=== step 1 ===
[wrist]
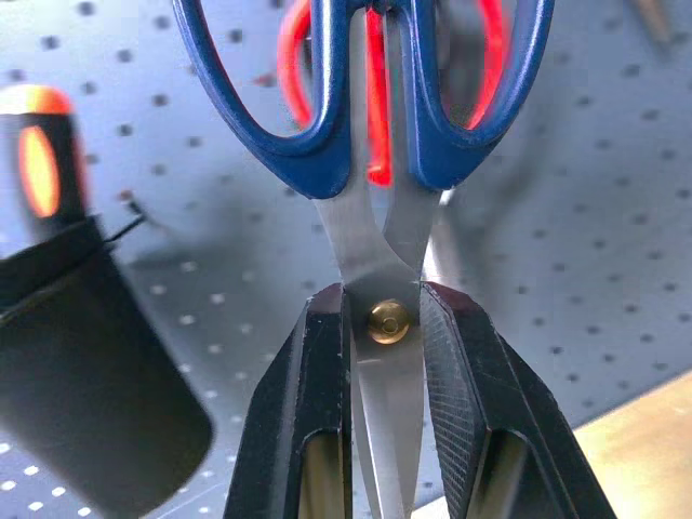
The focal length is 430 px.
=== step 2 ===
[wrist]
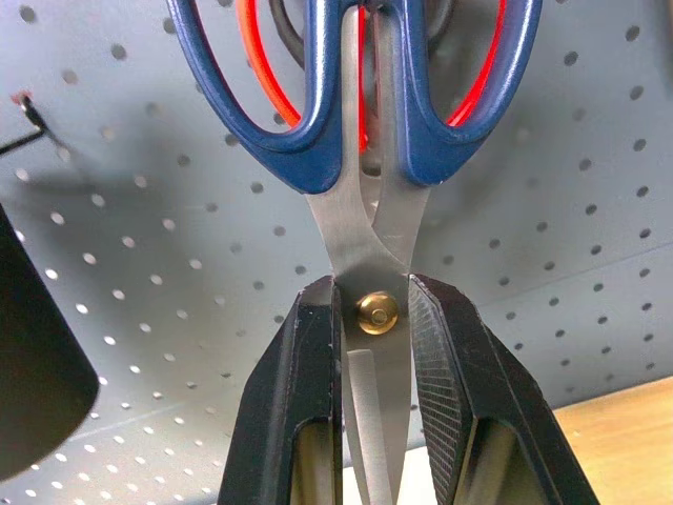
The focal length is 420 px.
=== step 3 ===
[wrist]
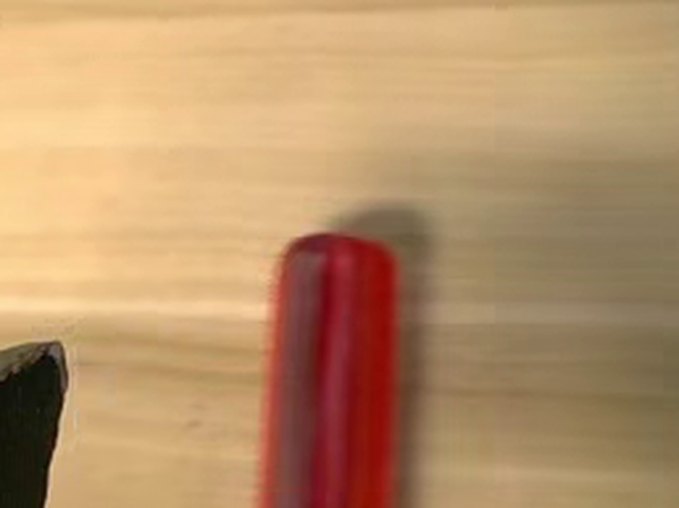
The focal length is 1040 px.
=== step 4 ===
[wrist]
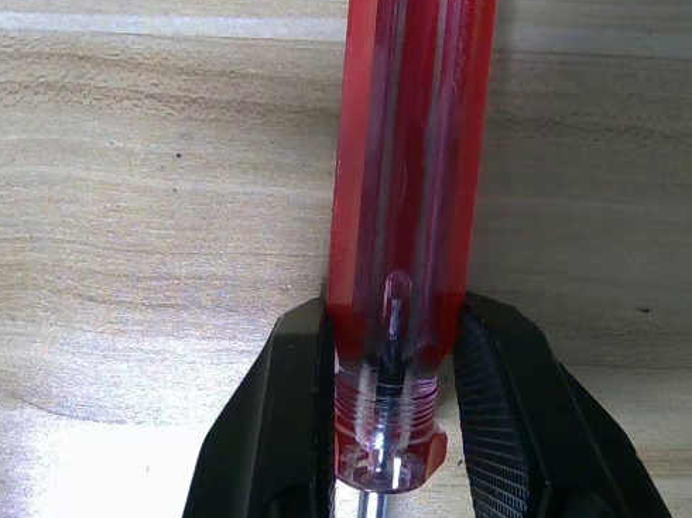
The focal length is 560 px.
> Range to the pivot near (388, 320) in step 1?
about 10.2 cm
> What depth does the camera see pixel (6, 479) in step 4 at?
about 11.2 cm
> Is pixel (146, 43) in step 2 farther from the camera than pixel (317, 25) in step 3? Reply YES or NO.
NO
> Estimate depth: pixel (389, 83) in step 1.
about 8.6 cm
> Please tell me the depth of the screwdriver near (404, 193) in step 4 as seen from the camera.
about 8.3 cm
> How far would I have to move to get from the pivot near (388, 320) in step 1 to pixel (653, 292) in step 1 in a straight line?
about 22.3 cm
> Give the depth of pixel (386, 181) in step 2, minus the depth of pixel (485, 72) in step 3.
-12.8 cm
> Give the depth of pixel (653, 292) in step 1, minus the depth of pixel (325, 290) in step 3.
5.8 cm
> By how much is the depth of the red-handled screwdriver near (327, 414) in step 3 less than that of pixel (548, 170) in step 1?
3.5 cm
